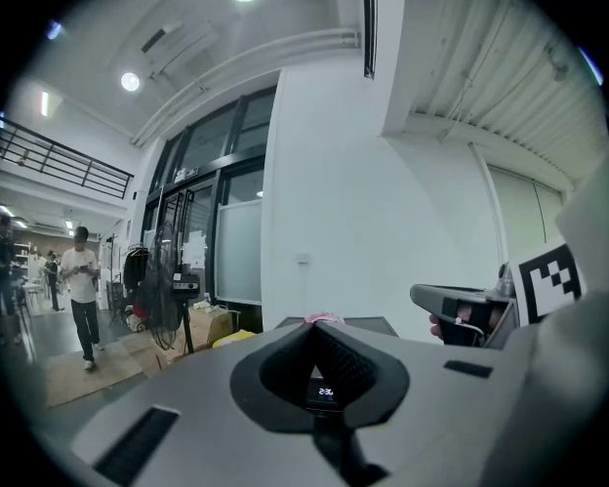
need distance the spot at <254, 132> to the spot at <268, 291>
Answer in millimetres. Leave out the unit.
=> 2418
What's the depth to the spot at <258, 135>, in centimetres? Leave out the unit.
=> 197.0
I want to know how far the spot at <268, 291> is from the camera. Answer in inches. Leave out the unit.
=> 46.5
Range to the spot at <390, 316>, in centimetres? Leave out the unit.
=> 94.0
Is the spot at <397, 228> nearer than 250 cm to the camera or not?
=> yes
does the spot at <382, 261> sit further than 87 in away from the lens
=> no
